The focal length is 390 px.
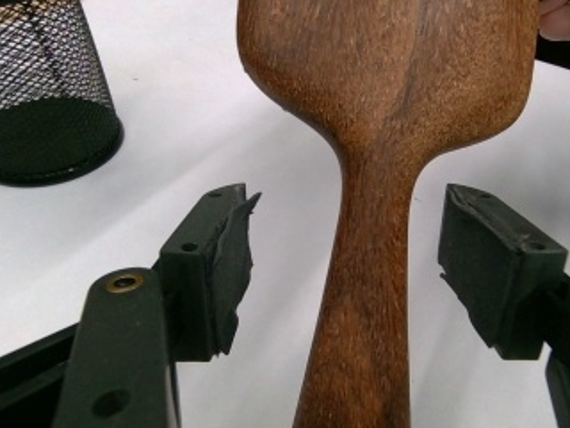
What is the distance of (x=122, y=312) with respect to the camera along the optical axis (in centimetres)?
6.5

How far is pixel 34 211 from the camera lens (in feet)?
0.71

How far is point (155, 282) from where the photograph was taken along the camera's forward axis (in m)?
0.07

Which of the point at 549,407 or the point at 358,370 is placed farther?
the point at 549,407

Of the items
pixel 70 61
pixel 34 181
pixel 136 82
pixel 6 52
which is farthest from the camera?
pixel 136 82

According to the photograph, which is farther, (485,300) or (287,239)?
(287,239)

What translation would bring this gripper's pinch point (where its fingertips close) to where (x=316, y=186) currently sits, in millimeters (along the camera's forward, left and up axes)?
(128, 0, 25)

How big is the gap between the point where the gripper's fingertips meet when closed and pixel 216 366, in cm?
8.9

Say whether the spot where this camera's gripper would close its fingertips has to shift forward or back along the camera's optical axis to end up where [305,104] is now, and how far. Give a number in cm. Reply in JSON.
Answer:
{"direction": "back", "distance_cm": 1.8}

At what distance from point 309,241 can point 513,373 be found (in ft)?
0.38

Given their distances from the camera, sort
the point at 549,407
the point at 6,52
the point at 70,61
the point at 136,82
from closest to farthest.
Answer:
the point at 549,407, the point at 6,52, the point at 70,61, the point at 136,82

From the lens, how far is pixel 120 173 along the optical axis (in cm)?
23.9

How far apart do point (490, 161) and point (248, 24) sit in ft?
0.76

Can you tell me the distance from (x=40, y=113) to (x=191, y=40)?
0.20 meters

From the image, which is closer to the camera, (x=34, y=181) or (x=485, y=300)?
(x=485, y=300)

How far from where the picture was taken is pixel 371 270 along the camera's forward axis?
8.4 cm

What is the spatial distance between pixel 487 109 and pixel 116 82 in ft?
0.94

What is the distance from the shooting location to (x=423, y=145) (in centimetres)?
9.0

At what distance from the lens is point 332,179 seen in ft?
0.80

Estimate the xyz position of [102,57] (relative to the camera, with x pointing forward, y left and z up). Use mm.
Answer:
(330, 148, 128)

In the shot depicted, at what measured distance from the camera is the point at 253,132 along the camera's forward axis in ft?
0.90

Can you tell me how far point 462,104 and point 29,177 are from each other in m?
0.23

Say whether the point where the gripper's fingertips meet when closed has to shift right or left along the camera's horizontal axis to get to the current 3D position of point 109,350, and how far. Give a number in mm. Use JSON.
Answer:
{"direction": "left", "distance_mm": 45}

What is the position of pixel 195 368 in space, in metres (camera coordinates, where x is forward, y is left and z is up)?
(0.162, 0.036, -0.063)

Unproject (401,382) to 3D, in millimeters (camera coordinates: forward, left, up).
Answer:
(81, -25, -36)

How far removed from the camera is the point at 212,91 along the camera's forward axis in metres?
0.31
